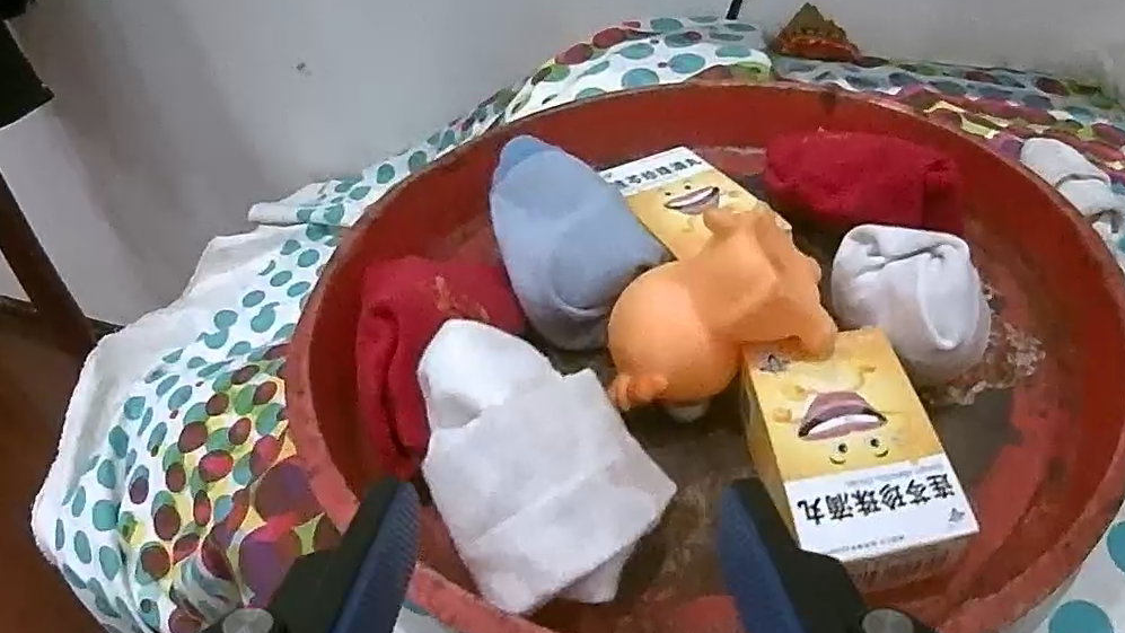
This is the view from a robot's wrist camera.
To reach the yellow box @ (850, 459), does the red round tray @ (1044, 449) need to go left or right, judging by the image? left
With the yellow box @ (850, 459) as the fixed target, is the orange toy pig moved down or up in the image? down
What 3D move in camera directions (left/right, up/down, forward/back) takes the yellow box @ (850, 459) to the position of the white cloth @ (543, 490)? left 0.076 meters, down 0.002 meters, back 0.010 meters
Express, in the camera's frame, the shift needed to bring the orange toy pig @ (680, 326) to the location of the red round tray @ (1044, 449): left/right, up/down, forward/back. right 0.119 meters, down 0.040 meters, back 0.015 meters
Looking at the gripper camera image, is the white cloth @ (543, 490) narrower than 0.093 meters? yes
